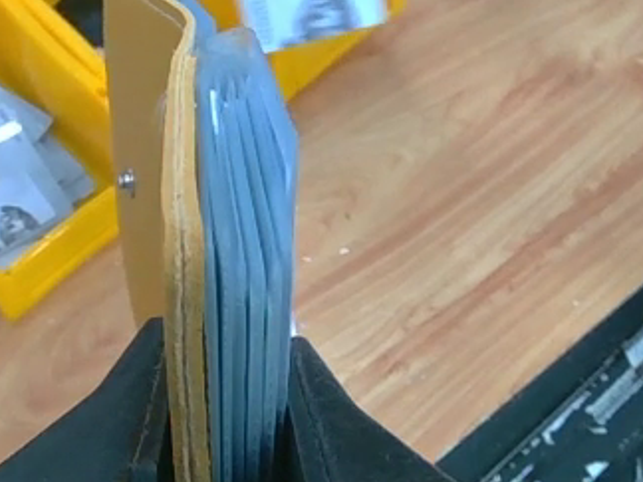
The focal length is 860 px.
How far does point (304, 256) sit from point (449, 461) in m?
0.153

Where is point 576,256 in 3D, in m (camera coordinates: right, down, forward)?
(0.175, 0.011, 0.613)

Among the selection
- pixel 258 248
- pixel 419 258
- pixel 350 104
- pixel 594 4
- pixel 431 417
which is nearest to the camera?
pixel 258 248

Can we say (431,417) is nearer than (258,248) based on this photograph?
No

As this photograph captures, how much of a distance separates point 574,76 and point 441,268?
0.708ft

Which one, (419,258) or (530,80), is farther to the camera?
(530,80)

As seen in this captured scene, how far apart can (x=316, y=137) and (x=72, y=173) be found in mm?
170

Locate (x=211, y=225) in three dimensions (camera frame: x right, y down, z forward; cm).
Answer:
(-1.4, -0.2, 10.3)

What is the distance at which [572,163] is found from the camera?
0.648 meters

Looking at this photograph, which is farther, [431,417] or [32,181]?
[431,417]

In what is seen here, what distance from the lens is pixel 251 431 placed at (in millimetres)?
104

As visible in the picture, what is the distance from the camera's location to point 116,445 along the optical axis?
93mm

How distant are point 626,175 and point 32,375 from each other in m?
0.447

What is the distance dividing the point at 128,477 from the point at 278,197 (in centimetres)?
4.1

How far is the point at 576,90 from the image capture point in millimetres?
680

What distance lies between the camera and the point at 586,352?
58.4 cm

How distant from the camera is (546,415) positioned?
21.85 inches

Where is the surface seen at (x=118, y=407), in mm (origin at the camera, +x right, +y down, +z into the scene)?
(-26, 21, 105)

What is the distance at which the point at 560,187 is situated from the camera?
0.635 m

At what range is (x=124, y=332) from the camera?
19.59 inches

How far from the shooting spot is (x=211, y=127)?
0.108 metres

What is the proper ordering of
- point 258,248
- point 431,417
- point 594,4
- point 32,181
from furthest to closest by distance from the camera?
point 594,4, point 431,417, point 32,181, point 258,248
